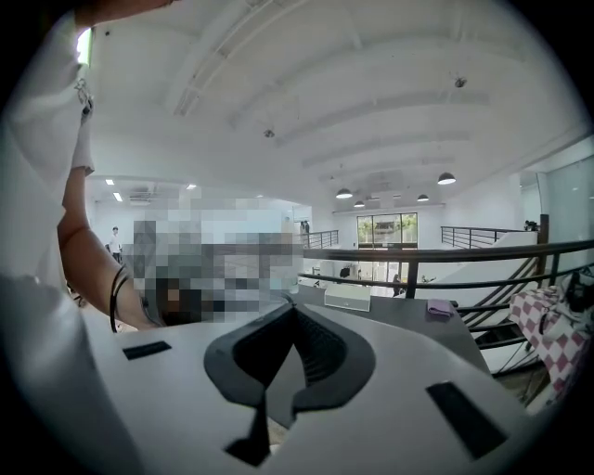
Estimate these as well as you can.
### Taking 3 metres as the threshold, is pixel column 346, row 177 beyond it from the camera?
yes

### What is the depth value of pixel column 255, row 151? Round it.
322 centimetres

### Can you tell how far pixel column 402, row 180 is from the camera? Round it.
490 centimetres

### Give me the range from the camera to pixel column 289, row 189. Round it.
457 centimetres

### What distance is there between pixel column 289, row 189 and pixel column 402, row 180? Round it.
479 centimetres

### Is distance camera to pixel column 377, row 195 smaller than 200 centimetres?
no

